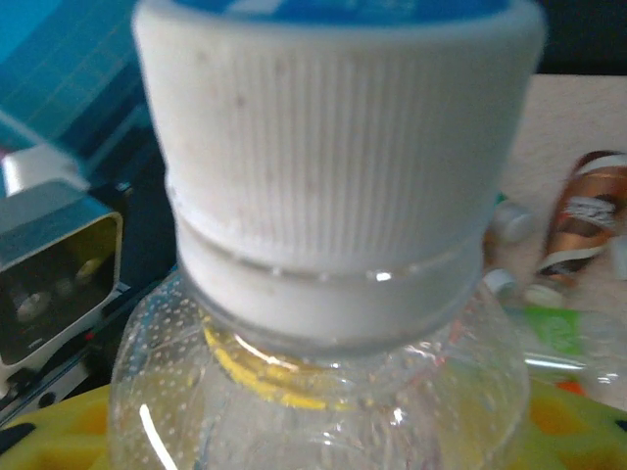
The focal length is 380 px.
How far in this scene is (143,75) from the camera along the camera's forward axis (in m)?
0.648

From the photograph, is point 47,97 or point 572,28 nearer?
point 572,28

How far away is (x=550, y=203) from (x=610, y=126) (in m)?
0.120

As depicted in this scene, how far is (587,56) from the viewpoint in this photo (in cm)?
49.3

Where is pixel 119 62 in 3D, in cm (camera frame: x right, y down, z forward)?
(-32.0, -28.9, 62.0)

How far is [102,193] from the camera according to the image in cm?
13.0

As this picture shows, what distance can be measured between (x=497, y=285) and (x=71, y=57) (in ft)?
2.201

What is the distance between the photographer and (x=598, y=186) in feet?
1.166

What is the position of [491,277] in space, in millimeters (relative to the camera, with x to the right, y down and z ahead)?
(173, 38, 375)

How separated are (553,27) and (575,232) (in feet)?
1.003

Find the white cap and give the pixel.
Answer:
(333, 147)

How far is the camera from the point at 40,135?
58.7 cm

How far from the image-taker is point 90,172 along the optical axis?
64.7 centimetres

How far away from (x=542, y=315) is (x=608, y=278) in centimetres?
10.0

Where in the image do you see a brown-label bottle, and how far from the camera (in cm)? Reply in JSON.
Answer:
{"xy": [588, 216], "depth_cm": 35.1}

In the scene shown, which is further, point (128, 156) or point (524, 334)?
point (128, 156)

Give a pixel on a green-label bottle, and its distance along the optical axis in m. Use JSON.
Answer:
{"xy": [549, 334], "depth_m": 0.314}

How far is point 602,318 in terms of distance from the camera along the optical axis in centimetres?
30.7

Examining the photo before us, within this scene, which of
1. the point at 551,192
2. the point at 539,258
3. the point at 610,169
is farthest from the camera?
the point at 551,192

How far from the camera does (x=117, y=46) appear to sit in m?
0.611
